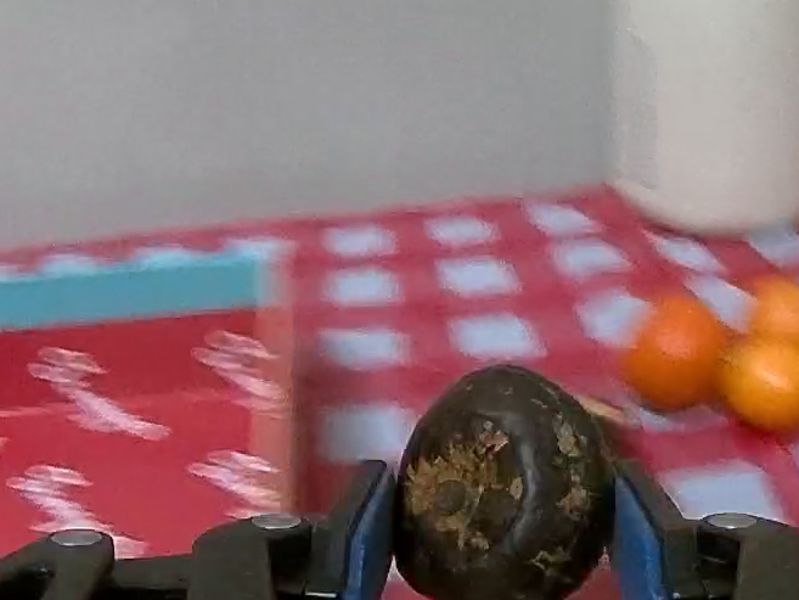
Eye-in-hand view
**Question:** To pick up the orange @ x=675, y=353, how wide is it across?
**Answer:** 32mm

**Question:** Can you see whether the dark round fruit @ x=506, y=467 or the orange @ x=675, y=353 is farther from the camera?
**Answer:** the orange

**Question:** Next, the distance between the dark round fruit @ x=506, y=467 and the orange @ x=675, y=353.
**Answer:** 199mm

